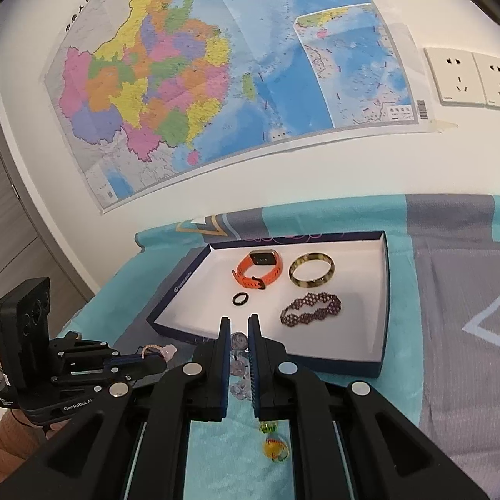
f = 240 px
the orange watch located at (262, 257) how wide
Reply in plain English.
Answer:
Something like 0.069 m.
Straight-line distance, the orange watch located at (262, 257) to the map located at (159, 90)? Reply in plain English.
Answer:
The distance is about 0.387 m.
